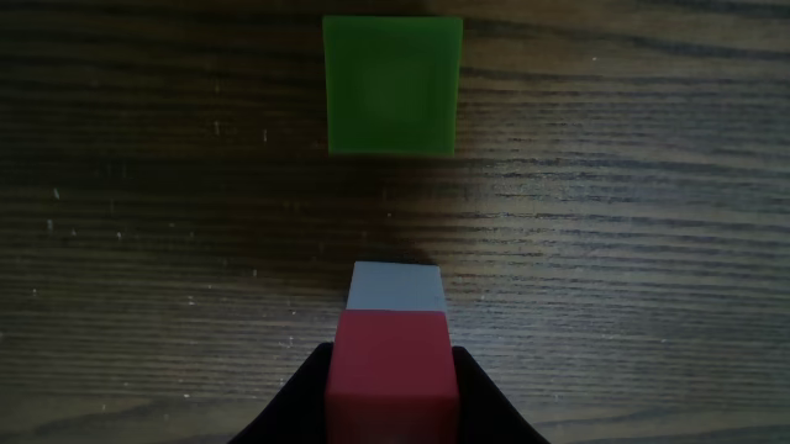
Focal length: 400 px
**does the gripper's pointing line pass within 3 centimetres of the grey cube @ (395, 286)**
yes

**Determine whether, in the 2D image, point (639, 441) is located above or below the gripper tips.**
below

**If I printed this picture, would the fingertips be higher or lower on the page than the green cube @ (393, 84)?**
lower

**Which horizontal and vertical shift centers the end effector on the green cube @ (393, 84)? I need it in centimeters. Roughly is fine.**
0 centimetres right / 6 centimetres up

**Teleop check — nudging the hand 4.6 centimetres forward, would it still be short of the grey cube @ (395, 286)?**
no

